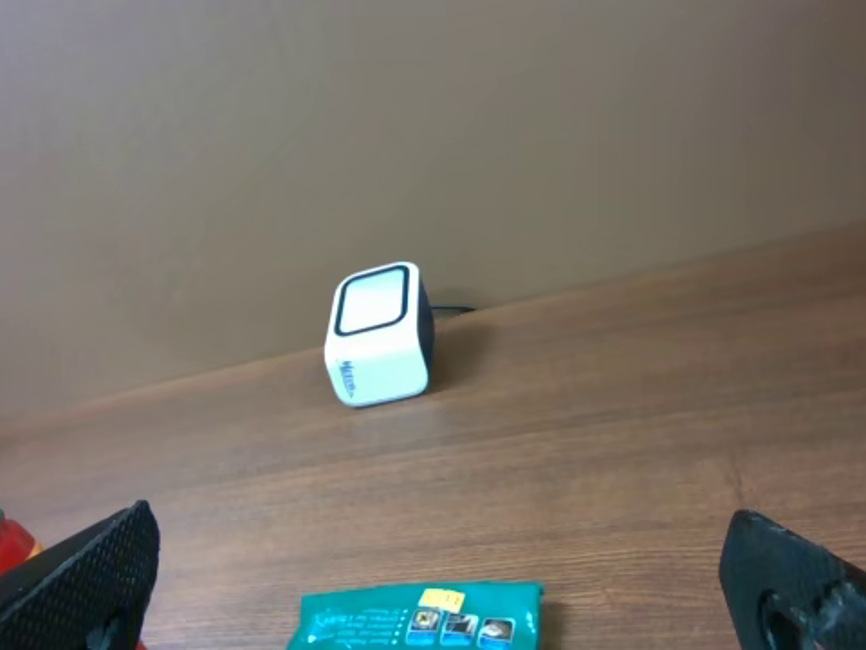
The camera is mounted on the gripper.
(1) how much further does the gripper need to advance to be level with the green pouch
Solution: 125 mm
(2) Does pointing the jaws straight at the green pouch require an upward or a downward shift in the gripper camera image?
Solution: Down
